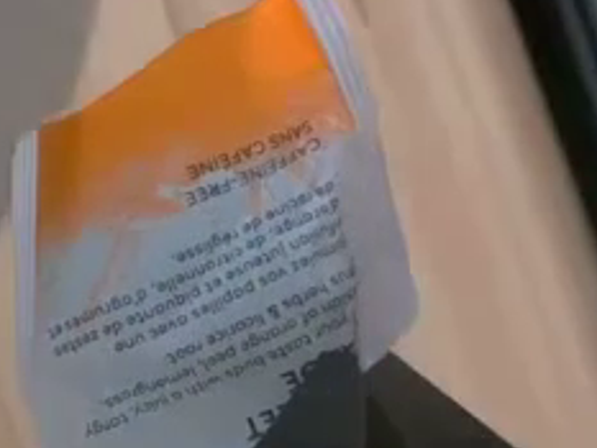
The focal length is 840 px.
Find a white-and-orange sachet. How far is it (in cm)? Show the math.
Location: (211, 295)
Edge pixels: (20, 318), (396, 219)
Span in the image = sqrt((396 - 20)^2 + (318 - 219)^2) = 389 px
Physical span: about 5.6 cm
Depth = focal length * physical span / span in the image = 840 * 5.6 / 389 = 12.1 cm
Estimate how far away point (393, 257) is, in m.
0.114
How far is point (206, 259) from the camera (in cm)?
11.5
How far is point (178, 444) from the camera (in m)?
0.118
